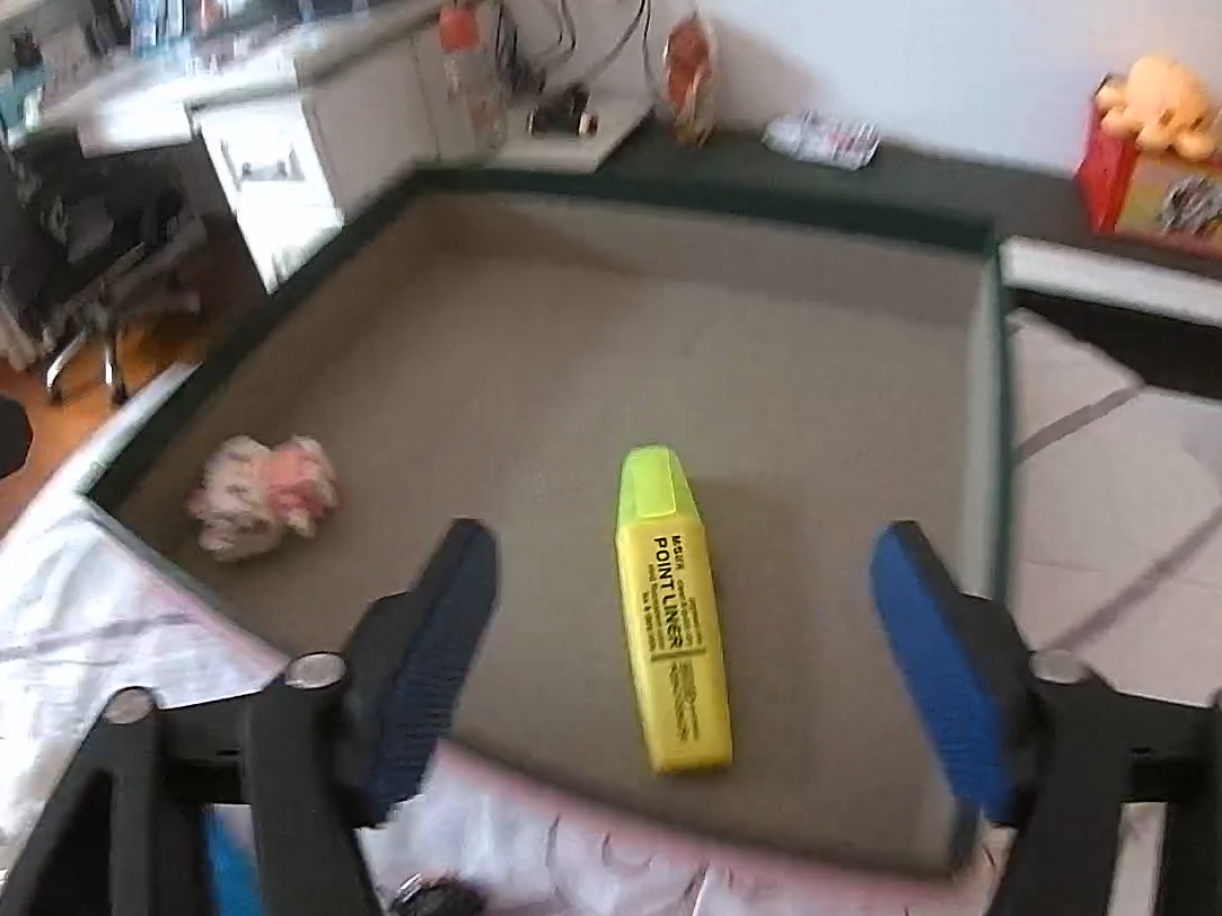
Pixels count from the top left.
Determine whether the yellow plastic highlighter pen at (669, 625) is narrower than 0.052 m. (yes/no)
yes
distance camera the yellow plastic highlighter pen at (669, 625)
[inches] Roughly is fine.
7 in
